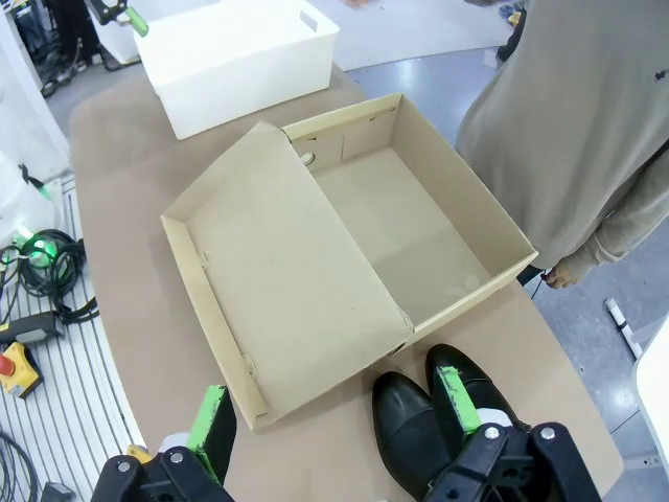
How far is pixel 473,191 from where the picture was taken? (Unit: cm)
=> about 52.0 cm
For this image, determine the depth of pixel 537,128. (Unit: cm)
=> about 50.4 cm
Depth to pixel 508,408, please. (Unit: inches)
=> about 16.8 in
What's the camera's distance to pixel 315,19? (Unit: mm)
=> about 653 mm
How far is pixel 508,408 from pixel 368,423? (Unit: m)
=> about 0.185 m
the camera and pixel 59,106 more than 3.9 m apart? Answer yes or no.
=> no
